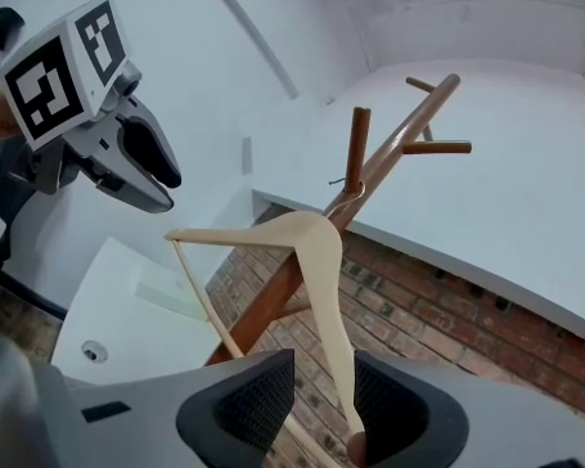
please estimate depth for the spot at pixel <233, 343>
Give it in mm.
175
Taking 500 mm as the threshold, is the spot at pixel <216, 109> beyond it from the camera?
Yes.
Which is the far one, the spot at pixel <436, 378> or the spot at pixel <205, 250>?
spot at pixel <205, 250>
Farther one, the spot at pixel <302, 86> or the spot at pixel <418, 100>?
spot at pixel <302, 86>
